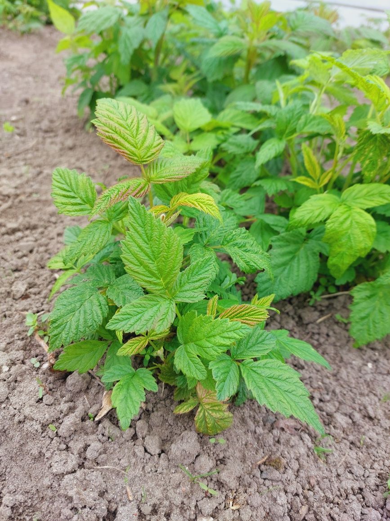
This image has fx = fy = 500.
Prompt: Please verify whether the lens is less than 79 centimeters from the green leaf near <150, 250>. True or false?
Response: True.

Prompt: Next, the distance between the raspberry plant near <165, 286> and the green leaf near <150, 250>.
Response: 4 centimeters.

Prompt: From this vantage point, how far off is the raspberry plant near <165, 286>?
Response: 45 centimeters.

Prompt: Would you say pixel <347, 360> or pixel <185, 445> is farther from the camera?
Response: Pixel <347, 360>.

